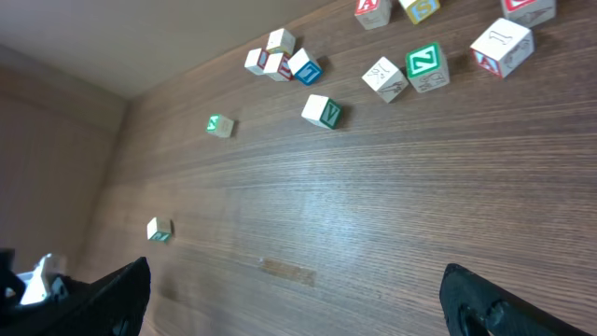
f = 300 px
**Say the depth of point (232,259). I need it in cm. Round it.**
41

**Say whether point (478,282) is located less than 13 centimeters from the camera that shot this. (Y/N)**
Y

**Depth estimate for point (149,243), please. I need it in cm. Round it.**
58

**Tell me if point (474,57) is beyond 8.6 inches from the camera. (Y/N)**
Y

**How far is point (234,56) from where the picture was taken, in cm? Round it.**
58

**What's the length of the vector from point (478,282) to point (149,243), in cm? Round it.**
61

